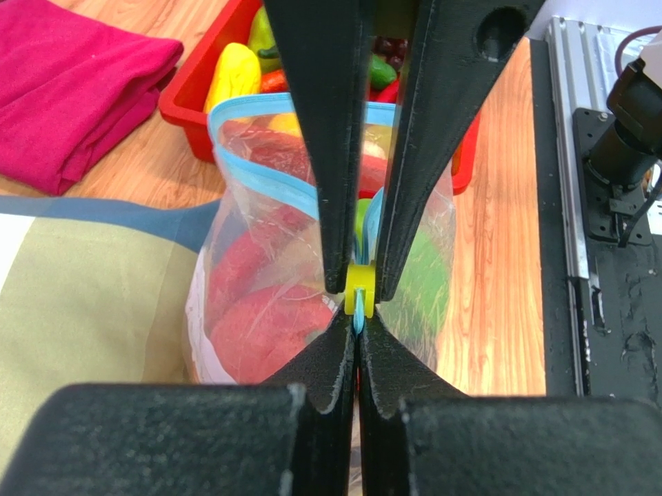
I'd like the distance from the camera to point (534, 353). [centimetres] 38.9 cm
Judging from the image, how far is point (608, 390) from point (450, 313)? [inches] 6.0 in
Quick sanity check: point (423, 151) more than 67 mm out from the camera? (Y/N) Y
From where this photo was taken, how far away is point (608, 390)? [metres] 0.375 m
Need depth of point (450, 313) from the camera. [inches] 16.1 in
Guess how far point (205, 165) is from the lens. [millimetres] 479 mm
